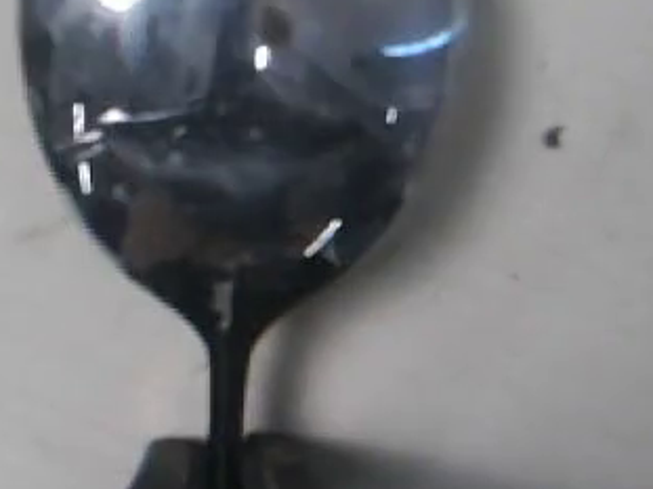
Camera-to-spot at pixel [59, 282] range in cm? Answer: 10.0cm
Quick one: depth of the spot at pixel [66, 477] in cm? Answer: 11.2cm
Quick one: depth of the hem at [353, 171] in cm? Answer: not in this picture
Is a spoon in the frame? (Y/N) Answer: Y
